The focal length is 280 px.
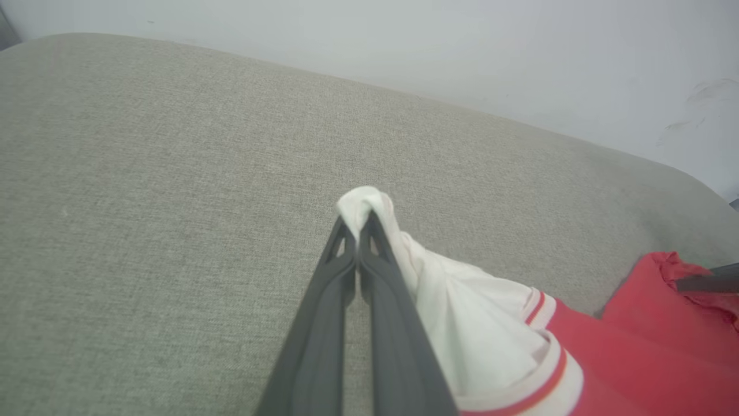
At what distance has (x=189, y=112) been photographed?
0.769 ft

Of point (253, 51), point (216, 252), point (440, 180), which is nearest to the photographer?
point (216, 252)

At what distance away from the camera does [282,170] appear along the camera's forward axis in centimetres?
21.4

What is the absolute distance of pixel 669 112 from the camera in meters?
0.582

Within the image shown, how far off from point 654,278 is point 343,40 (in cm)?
52.5

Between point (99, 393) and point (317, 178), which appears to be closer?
point (99, 393)

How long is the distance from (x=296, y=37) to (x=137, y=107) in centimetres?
34.0

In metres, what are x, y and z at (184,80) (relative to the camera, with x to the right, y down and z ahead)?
(-0.174, -0.114, 0.266)

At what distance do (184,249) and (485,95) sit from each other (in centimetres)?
58.2

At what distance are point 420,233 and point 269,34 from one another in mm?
465

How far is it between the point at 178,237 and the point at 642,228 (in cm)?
42.6

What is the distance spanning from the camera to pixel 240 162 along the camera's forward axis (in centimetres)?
20.9

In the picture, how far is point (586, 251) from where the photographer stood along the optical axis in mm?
240

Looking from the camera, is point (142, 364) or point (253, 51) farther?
point (253, 51)

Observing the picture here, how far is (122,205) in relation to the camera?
16.6cm

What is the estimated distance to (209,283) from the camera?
15.0 centimetres

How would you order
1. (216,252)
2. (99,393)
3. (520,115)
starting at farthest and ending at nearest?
(520,115) → (216,252) → (99,393)

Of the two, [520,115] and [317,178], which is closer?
[317,178]

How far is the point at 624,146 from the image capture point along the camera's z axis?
0.652m

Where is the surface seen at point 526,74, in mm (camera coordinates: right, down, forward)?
(307, -239, 530)

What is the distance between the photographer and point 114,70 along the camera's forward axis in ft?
0.829

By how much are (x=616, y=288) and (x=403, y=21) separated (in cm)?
46.6

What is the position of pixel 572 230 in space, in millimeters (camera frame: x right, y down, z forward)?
(189, 29, 252)
